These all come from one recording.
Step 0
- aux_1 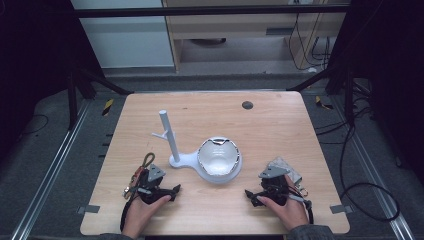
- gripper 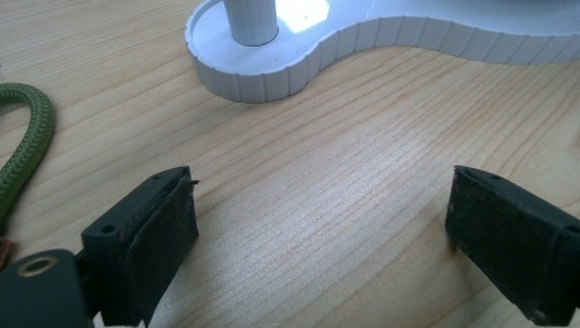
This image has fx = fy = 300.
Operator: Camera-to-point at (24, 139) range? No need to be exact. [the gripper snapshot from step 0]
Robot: 11 centimeters.
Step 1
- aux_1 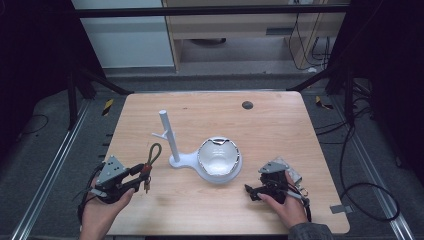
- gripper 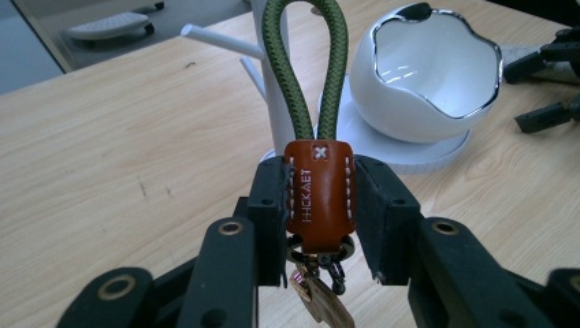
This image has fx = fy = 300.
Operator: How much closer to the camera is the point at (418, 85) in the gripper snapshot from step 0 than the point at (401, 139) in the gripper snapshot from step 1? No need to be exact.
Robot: 15 centimeters.
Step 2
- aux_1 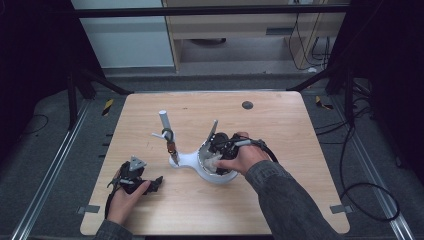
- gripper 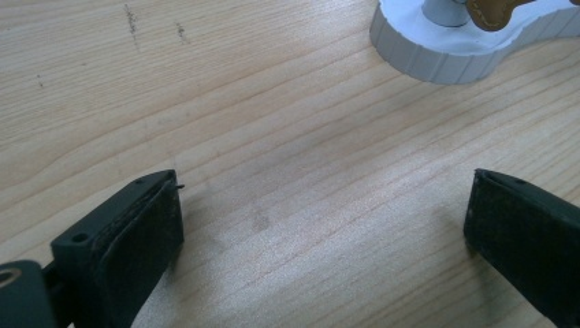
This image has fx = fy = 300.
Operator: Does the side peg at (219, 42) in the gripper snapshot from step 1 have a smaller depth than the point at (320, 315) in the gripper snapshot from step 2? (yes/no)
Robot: No.
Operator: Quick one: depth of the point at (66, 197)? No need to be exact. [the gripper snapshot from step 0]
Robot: 10 centimeters.
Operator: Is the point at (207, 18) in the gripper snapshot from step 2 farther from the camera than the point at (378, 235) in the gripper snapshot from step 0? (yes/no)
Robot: Yes.
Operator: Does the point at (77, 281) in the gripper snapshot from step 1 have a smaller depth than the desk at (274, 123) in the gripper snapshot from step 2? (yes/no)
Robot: No.
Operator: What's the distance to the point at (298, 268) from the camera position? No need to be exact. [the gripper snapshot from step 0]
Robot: 9 centimeters.
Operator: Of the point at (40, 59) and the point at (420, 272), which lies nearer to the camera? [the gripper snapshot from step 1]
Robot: The point at (420, 272).
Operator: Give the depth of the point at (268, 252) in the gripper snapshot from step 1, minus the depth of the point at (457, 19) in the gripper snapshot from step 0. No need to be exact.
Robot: -5 centimeters.
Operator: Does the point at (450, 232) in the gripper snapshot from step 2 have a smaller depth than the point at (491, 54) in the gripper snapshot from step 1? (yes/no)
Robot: Yes.
